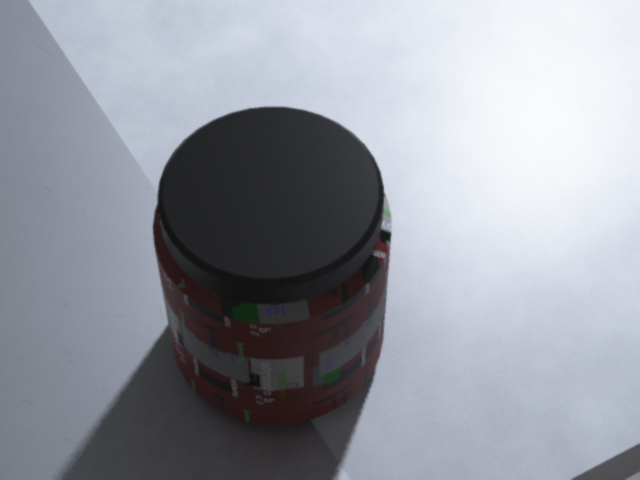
### Who's farther from the camera here, pixel (373, 185) or pixel (147, 314)?
[1] pixel (373, 185) [2] pixel (147, 314)
2

### Find the depth of the jar at (274, 263).
[1] 44 cm [2] 27 cm
1

### Which object has the greater depth, pixel (179, 479) or pixel (287, 280)?
[1] pixel (179, 479) [2] pixel (287, 280)
1

